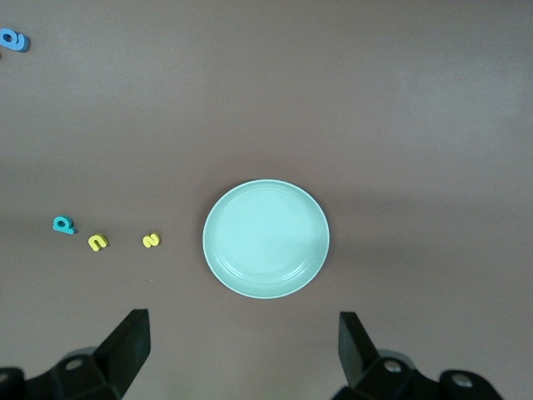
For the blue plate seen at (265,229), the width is 197 mm.
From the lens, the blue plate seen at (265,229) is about 523 mm away.
